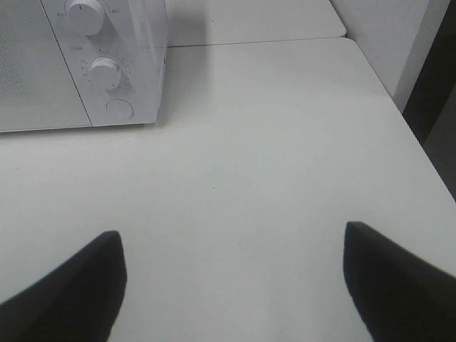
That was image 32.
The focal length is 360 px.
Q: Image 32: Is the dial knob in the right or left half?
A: left
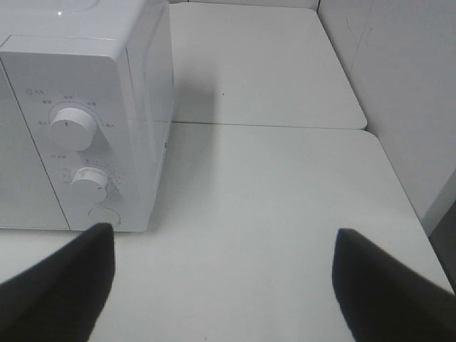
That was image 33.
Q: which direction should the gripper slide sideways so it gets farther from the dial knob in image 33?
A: right
